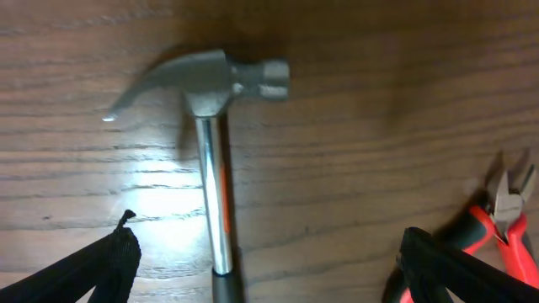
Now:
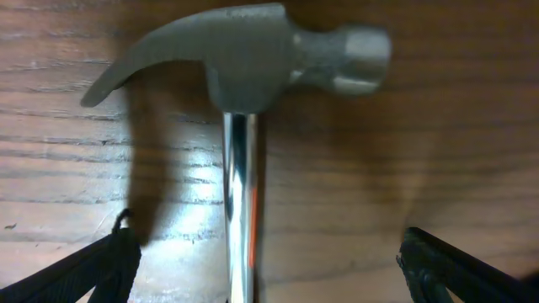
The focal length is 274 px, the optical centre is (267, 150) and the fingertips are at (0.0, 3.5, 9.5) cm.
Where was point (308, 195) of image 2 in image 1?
[264, 176]
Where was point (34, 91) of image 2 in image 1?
[69, 114]
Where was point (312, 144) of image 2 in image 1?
[260, 137]
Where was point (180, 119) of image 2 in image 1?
[169, 126]
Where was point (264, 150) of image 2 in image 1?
[228, 143]
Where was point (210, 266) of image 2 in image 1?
[198, 239]
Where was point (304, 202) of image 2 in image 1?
[261, 181]
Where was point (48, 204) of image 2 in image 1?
[76, 198]
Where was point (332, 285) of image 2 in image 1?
[294, 249]
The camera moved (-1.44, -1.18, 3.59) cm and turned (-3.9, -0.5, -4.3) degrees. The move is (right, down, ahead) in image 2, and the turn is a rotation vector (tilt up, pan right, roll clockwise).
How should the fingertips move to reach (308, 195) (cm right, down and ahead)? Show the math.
Same point in image 1: (264, 176)
Lens distortion: small
Without the rotation = (264, 176) rotated by (3.9, 0.5, 4.3) degrees = (265, 157)
Disparity in x = 265 - 308 = -43 px
Pixels from centre = 265 - 267 = -2 px
Depth = (focal length · move right - pixels from centre · move ahead) / disparity = (274 · (-1.44) - (-2) · 3.59) / (-43) = (-394.56 - (-7.18)) / (-43) = -387.38 / (-43) = 9.0 cm
Right of the camera = (x - centre x) · depth / focal length = (308 - 267) · 9.0 / 274 = 1.3 cm
Down from the camera = (y - centre y) · depth / focal length = (195 - 150) · 9.0 / 274 = 1.5 cm
From the fingertips = (right, down, depth) - fingertips = (1.3, 1.5, 9.0) - (0.0, 3.5, 9.5) = (1.3, -2.0, -0.5) cm
Would the fingertips close on that exact spot? no
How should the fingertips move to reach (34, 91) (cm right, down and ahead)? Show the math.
Same point in image 1: (69, 114)
Lens distortion: small
Without the rotation = (69, 114) rotated by (3.9, 0.5, 4.3) degrees = (74, 80)
Disparity in x = 74 - 34 = 40 px
Pixels from centre = 74 - 267 = -193 px
Depth = (focal length · move right - pixels from centre · move ahead) / disparity = (274 · (-1.44) - (-193) · 3.59) / 40 = (-394.56 - (-692.87)) / 40 = 298.31 / 40 = 7.5 cm
Right of the camera = (x - centre x) · depth / focal length = (34 - 267) · 7.5 / 274 = -6.4 cm
Down from the camera = (y - centre y) · depth / focal length = (91 - 150) · 7.5 / 274 = -1.6 cm
From the fingertips = (right, down, depth) - fingertips = (-6.4, -1.6, 7.5) - (0.0, 3.5, 9.5) = (-6.4, -5.1, -2.0) cm
Would the fingertips close on that exact spot? no
